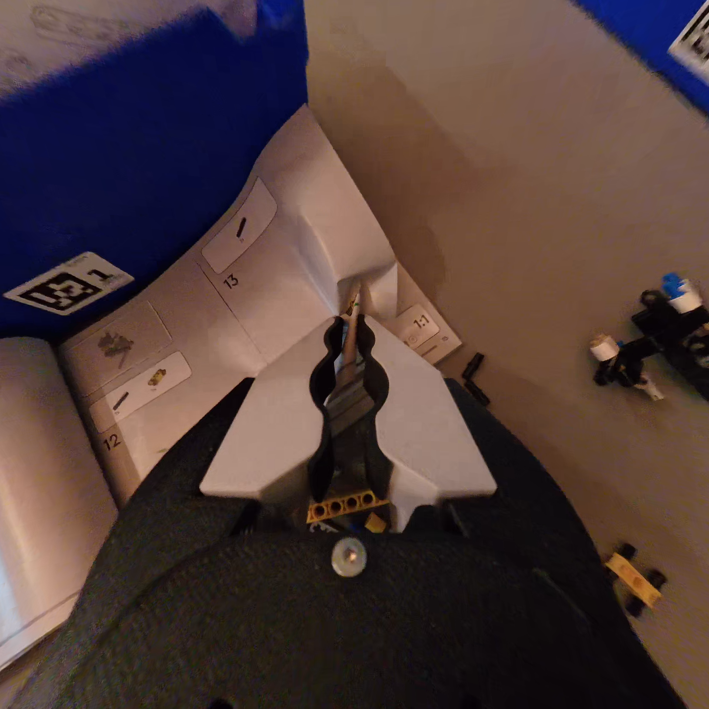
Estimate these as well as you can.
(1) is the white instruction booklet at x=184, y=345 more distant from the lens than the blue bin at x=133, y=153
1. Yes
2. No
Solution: 1.
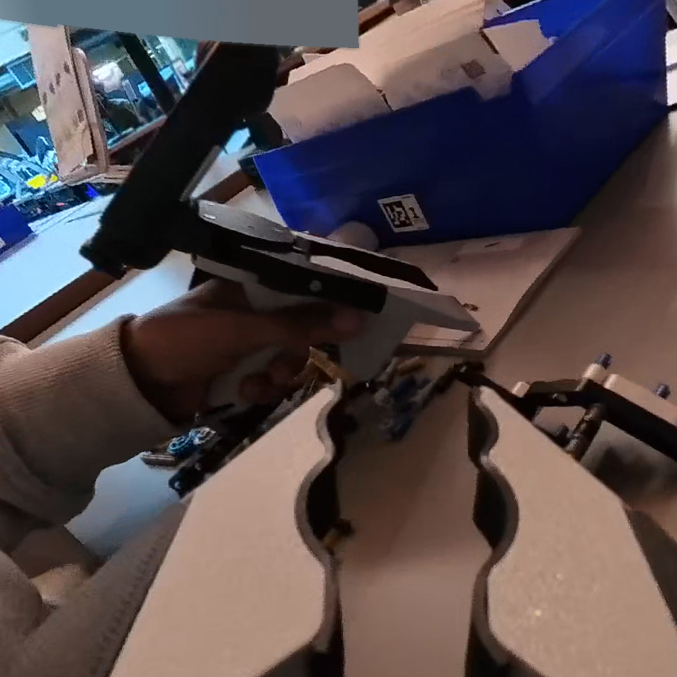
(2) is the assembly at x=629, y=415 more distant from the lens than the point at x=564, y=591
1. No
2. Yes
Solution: 2.
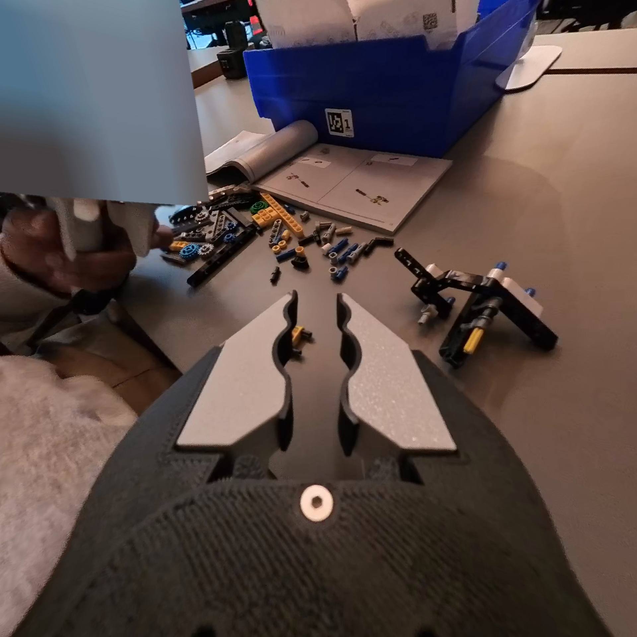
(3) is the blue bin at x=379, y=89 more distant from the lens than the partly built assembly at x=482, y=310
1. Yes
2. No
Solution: 1.
